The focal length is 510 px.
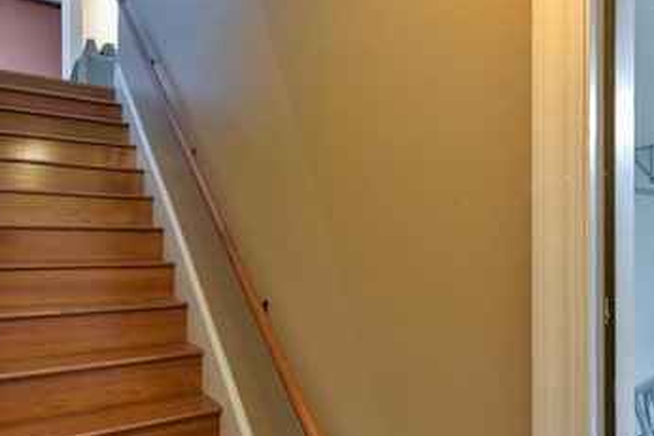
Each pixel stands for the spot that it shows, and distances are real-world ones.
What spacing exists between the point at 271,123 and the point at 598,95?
108 centimetres

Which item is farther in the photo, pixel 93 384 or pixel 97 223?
pixel 97 223

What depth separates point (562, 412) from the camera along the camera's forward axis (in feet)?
2.46

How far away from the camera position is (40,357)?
1.88 metres

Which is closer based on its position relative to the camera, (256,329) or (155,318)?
(256,329)

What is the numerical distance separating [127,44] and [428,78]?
305 centimetres

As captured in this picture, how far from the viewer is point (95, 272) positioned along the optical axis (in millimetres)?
2232

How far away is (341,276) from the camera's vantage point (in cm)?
131

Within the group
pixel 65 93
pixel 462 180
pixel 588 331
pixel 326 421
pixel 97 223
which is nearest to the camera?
pixel 588 331

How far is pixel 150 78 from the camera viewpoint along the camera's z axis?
2.87m

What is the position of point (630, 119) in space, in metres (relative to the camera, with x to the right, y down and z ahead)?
(0.47, -0.15, 0.82)

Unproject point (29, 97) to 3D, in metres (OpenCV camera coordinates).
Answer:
(-1.91, -0.76, 3.19)

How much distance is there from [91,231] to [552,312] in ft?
7.29

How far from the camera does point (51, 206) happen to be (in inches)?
97.3

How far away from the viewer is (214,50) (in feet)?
7.00

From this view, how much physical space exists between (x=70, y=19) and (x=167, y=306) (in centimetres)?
449

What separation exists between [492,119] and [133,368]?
5.36 feet

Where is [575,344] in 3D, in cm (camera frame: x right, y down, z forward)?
(36, 19, 74)

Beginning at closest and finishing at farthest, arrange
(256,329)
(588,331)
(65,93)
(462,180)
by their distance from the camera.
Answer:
(588,331) < (462,180) < (256,329) < (65,93)

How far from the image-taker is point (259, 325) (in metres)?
1.54

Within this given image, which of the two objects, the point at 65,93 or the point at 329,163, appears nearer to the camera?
the point at 329,163

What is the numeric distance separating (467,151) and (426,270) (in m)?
0.25

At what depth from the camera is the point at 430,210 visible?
40.4 inches
